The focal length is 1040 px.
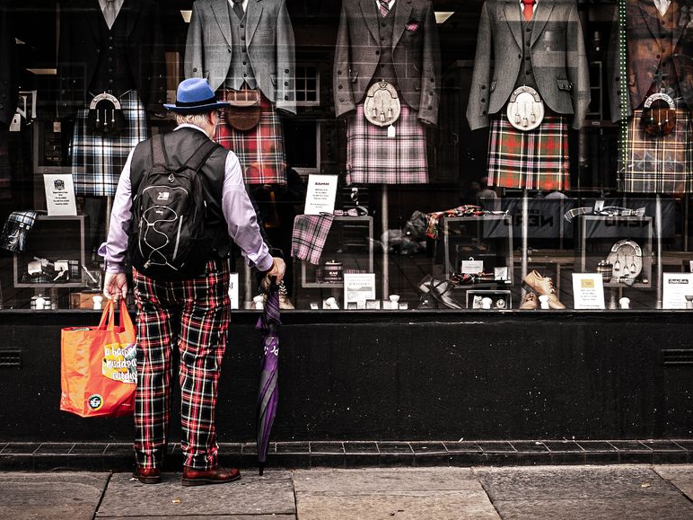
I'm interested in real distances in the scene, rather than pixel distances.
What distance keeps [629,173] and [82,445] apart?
371 centimetres

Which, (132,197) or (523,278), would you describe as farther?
(523,278)

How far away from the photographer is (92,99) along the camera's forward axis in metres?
6.35

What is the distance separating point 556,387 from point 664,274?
1121mm

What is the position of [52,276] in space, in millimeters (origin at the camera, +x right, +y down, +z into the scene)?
(-1795, 99, 6378)

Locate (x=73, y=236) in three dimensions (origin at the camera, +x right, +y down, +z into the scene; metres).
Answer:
(-1.68, -0.14, 6.42)

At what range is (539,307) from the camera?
6.25 meters

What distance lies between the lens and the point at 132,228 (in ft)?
16.7

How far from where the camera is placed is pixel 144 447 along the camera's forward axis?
5348 millimetres

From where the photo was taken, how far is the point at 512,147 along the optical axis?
257 inches

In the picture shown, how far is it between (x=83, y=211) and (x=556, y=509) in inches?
131

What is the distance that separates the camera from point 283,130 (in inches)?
252

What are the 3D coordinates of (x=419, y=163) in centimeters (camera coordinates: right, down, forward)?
(45, -60, 648)

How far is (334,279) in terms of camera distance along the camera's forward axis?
6403mm

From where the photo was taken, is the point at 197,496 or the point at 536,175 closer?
the point at 197,496

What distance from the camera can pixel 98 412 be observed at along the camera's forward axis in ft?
17.4

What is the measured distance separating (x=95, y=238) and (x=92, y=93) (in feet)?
2.89

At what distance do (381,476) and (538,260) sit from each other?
1.78 m

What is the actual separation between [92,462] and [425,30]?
10.5 feet

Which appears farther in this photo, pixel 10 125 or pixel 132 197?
pixel 10 125

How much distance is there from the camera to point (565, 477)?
563 centimetres
